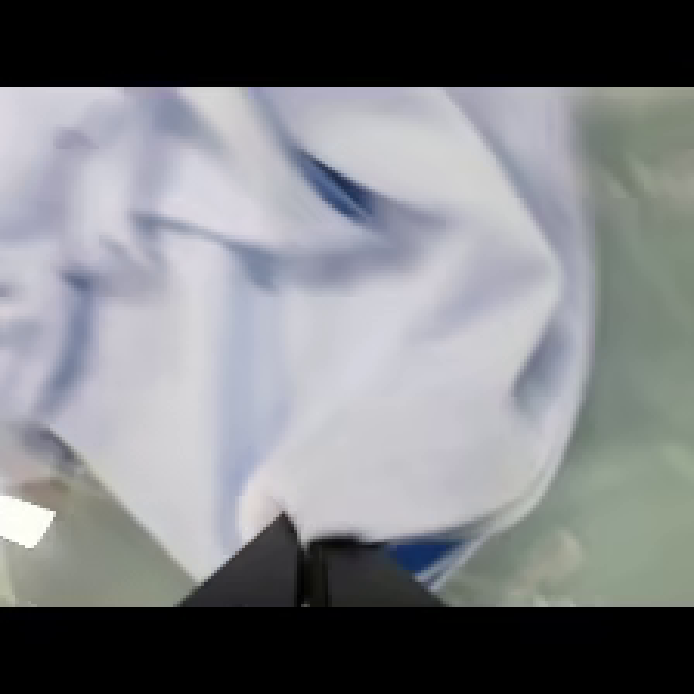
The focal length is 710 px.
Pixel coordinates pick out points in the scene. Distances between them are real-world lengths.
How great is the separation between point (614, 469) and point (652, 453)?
12mm

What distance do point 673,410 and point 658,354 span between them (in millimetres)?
15

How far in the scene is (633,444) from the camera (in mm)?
198

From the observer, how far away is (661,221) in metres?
0.182

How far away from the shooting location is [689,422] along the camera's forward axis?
187 millimetres

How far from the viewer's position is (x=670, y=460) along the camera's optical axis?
19.2 centimetres

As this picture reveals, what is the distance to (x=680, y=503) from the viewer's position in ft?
0.633

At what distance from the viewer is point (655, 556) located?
20.0 cm

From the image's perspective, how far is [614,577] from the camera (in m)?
0.210

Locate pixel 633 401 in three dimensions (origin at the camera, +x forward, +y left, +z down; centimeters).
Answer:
(19.6, -9.2, 0.4)

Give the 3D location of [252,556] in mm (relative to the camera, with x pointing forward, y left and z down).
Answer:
(156, 11, 37)

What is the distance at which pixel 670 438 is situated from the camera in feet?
0.627

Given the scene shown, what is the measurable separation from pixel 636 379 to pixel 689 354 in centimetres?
1.5

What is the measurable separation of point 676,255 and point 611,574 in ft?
0.307

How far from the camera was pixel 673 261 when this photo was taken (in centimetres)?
18.2

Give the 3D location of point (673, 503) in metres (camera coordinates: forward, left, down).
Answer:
(0.194, -0.101, 0.032)
